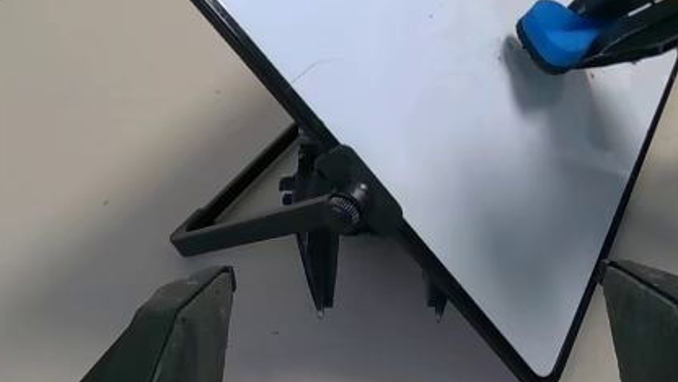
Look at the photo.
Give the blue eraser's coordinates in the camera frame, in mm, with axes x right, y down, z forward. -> (80, -97, 280)
